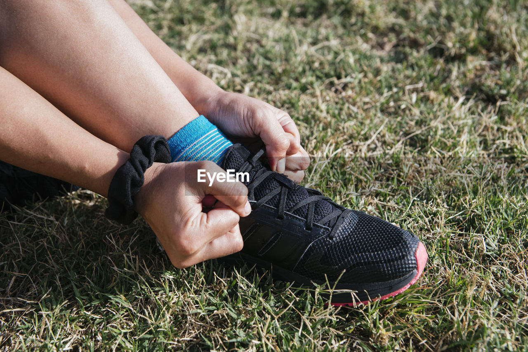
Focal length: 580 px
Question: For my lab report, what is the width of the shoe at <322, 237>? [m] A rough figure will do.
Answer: About 0.08 m

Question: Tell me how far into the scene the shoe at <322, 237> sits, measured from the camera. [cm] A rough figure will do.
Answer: About 54 cm

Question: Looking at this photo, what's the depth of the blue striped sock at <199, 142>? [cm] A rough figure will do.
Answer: About 56 cm

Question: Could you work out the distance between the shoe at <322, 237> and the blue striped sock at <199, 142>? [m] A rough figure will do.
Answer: About 0.15 m

